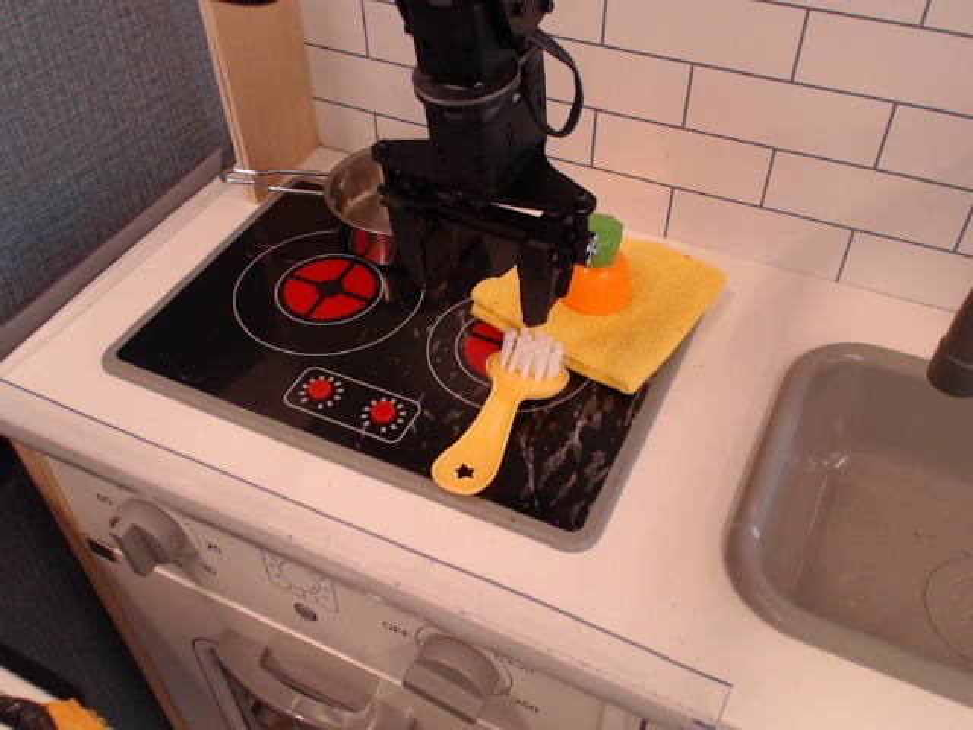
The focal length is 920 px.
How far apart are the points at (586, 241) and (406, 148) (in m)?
0.09
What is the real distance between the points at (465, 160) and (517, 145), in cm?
2.4
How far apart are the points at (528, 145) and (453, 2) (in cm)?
7.8
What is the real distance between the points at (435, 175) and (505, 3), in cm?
8.5
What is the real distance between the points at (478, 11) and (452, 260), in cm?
14.4
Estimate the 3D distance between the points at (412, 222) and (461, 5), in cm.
10.8
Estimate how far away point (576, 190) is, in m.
0.36
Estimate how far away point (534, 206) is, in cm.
35.9
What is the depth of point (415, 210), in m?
0.39
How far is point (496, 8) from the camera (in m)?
0.32
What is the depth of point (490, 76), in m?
0.33
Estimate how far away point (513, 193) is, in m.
0.36
